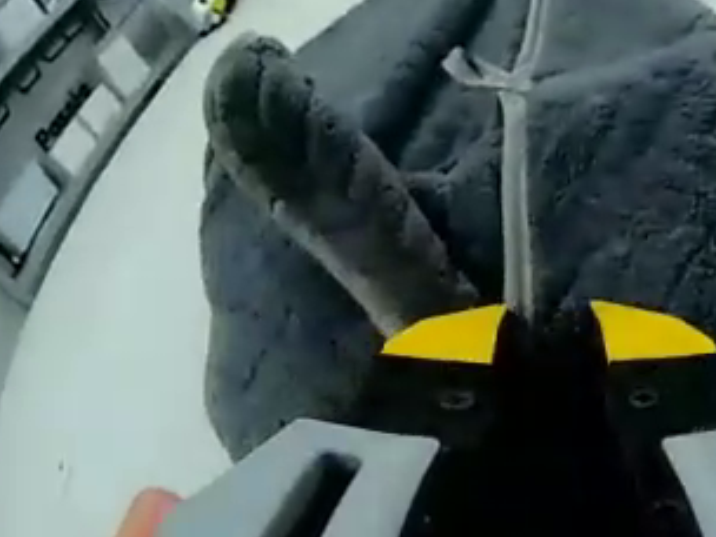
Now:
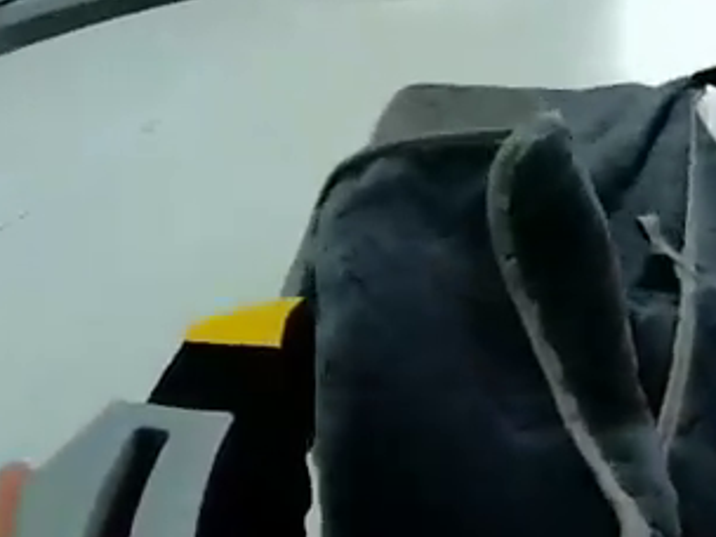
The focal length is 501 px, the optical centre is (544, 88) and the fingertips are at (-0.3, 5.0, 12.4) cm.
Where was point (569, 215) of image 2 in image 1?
[292, 138]
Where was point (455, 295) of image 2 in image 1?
[280, 256]
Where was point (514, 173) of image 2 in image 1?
[225, 125]
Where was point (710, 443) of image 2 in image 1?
[596, 290]
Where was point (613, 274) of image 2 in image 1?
[363, 161]
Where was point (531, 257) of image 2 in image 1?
[289, 195]
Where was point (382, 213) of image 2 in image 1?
[223, 212]
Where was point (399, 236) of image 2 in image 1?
[237, 226]
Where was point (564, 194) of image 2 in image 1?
[273, 120]
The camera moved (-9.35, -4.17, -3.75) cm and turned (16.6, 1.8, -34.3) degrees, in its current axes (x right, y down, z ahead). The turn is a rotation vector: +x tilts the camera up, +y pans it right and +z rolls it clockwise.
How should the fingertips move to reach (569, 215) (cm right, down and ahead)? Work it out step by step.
In image 1: (292, 138)
Lens distortion: significant, but it mostly cancels in the depth
Corrected for the turn = (292, 138) rotated by (-16.6, -1.8, 34.3) degrees = (239, 118)
Shift in x = 239 - 569 = -330 px
Pixels from centre = 239 - 544 = -305 px
Depth = (focal length * move right - pixels from centre * move ahead) / shift = (501 * (-9.35) - (-305) * (-3.75)) / (-330) = (-4684.35 - 1143.75) / (-330) = -5828.1 / (-330) = 17.7 cm
Right of the camera = (x - centre x) * depth / focal length = (569 - 544) * 17.7 / 501 = 0.9 cm
Down from the camera = (y - centre y) * depth / focal length = (215 - 88) * 17.7 / 501 = 4.5 cm
Offset = (right, down, depth) - fingertips = (0.9, 4.5, 17.7) - (-0.3, 5.0, 12.4) = (1.2, -0.5, 5.3) cm
Between the fingers? no
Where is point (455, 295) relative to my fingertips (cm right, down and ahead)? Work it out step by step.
In image 1: (280, 256)
Lens distortion: too large to triangulate
Estimated depth: about 17.2 cm
Right of the camera: about -3.3 cm
Down from the camera: about 7.6 cm
Offset = (right, down, depth) - fingertips = (-3.3, 7.6, 17.2) - (-0.3, 5.0, 12.4) = (-3.0, 2.6, 4.8) cm
Between the fingers? no
